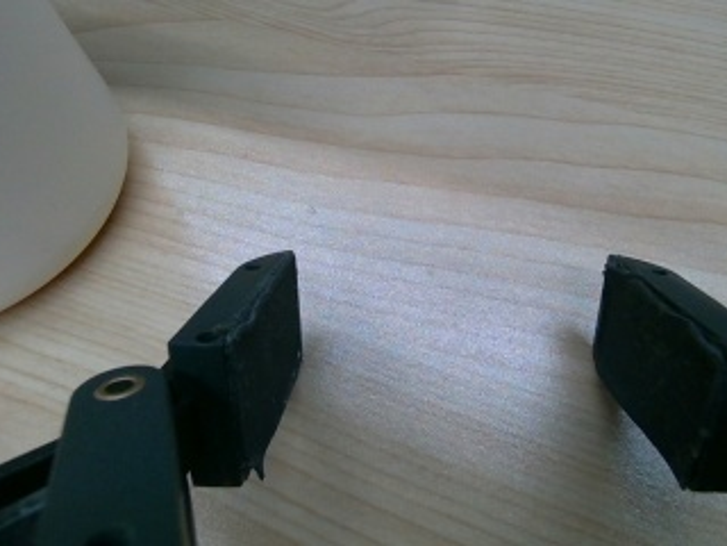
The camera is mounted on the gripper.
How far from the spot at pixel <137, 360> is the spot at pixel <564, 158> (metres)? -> Just about 0.115 m.
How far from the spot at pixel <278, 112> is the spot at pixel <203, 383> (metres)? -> Just about 0.097 m.
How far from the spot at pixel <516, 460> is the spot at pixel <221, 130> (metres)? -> Just about 0.113 m.
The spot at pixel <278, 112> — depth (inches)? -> It's about 5.6 in away.
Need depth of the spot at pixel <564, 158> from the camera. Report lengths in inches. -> Roughly 5.0 in from the viewpoint.
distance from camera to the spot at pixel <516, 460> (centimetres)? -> 9.3 cm from the camera.
